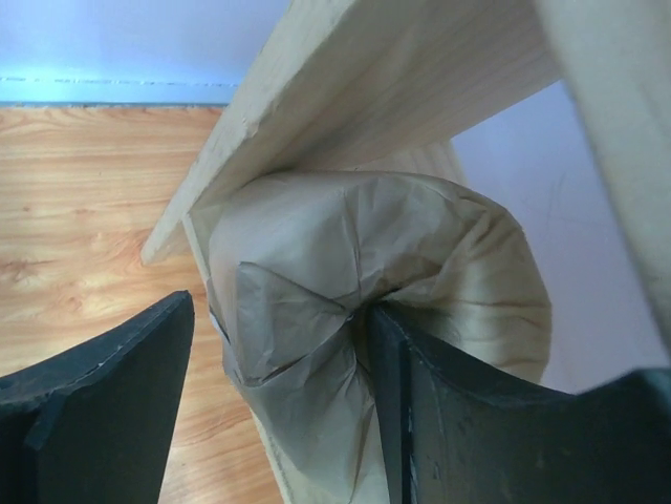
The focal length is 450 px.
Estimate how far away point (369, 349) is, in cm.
13.7
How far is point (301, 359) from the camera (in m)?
0.12
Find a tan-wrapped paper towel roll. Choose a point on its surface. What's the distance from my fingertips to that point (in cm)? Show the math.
Where the fingertips would meet: at (277, 304), depth ≈ 14.9 cm
Tan-wrapped paper towel roll: at (331, 242), depth ≈ 12.1 cm
Forward = object depth − fingertip depth = 12.1 − 14.9 = -2.8 cm
Right of the fingertips ≈ 1.6 cm
Down from the fingertips ≈ -2.0 cm
Straight-line distance = √(forward² + right² + down²) = √((-2.8)² + 1.6² + (-2.0)²) = 3.8 cm
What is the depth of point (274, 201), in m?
0.14
